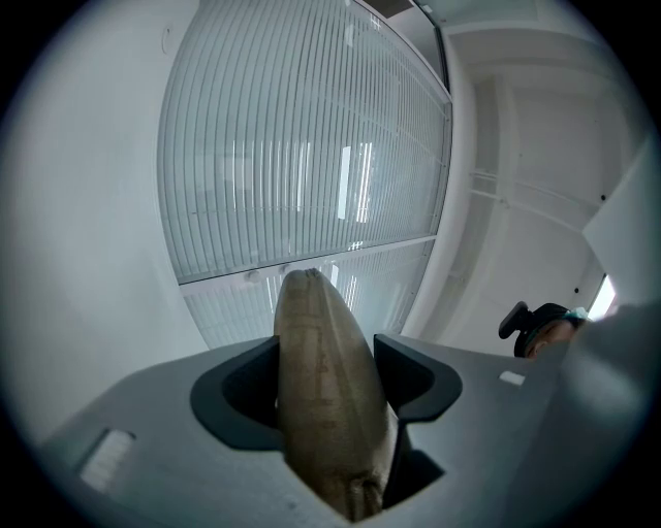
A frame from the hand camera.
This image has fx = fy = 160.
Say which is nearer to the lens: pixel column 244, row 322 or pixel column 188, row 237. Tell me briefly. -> Pixel column 188, row 237 sits closer.
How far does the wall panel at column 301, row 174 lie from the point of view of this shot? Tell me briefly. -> Approximately 0.390 m.
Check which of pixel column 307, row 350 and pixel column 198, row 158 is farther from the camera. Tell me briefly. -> That's pixel column 198, row 158.
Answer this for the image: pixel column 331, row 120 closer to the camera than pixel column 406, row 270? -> Yes.
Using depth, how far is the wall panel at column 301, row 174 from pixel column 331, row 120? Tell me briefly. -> My estimate is 0.201 m.
